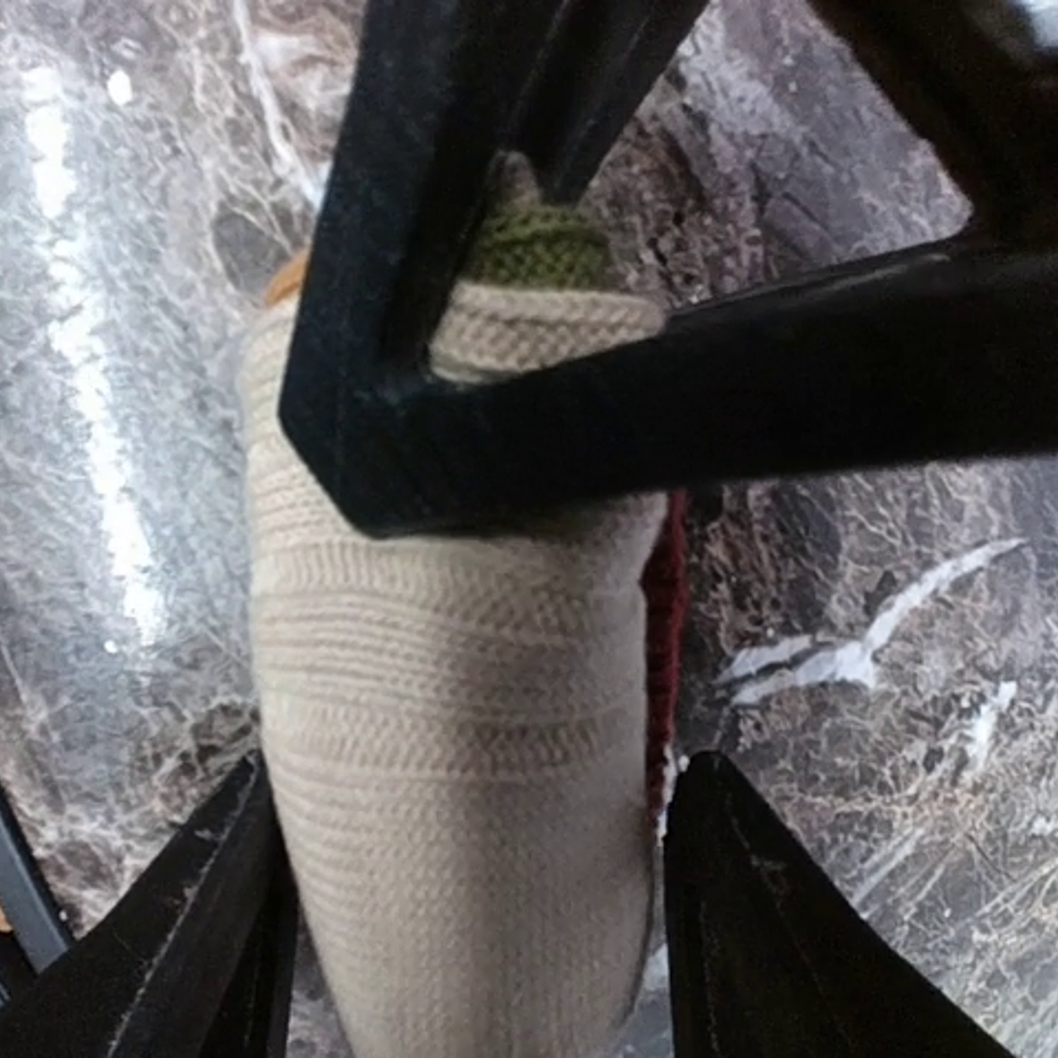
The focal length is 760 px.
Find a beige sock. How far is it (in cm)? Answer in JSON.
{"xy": [455, 699], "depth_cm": 6.3}
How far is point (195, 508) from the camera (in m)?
0.092
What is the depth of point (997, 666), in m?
0.123
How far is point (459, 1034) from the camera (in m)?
0.069
